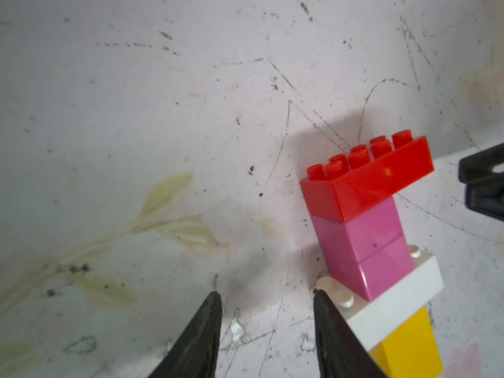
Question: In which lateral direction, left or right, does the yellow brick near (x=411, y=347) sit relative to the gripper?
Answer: right

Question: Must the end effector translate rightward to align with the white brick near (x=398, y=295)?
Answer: yes

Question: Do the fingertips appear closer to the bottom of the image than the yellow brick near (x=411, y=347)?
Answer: no

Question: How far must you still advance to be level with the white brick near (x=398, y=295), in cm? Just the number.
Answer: 0.8

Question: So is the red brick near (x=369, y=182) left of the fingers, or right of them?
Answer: right

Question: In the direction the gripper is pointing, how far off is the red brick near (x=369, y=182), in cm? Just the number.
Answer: 2.8

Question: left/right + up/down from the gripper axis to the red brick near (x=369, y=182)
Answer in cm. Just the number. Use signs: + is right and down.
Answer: [4.8, -4.3]

